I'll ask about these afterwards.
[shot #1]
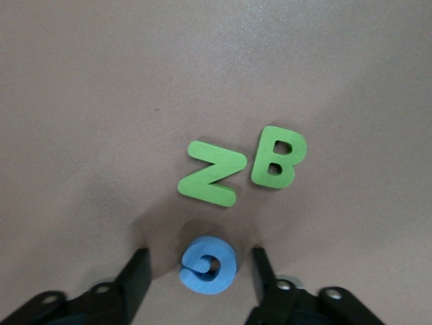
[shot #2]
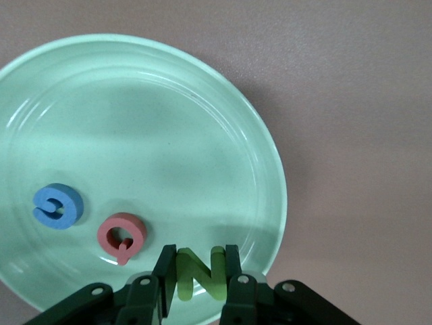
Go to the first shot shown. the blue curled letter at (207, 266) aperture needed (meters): 0.030
